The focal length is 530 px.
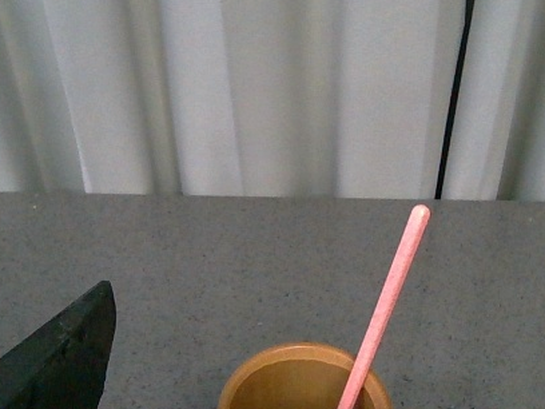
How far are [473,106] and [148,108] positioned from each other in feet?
1.246

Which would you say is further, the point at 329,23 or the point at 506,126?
the point at 506,126

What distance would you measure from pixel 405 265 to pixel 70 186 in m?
0.581

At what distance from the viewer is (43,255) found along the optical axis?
1.894 ft

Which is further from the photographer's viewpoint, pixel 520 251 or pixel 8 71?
pixel 8 71

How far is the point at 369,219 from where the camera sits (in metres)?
0.623

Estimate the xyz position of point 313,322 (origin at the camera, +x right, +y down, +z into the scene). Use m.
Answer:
(0.036, 0.105, 0.481)

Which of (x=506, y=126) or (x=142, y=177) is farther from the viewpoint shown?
(x=142, y=177)

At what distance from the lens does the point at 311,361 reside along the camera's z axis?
0.937ft

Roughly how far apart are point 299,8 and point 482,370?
388 mm

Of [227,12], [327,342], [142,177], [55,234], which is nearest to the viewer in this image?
[327,342]

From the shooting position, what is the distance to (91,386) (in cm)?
9.2

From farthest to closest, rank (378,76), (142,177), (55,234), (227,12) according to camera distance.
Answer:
(142,177) > (55,234) > (378,76) > (227,12)

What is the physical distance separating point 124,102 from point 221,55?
0.134m

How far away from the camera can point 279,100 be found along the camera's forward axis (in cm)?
60.8

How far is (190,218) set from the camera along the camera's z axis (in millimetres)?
634

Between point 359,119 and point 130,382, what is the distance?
0.365m

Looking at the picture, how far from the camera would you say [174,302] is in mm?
508

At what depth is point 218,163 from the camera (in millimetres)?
652

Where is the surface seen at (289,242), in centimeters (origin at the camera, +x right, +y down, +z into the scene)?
(1.8, 4.1, 58.8)

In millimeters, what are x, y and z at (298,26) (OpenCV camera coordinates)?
(28, -192, 562)

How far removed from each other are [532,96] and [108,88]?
1.603 feet

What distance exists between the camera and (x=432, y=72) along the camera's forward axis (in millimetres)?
558
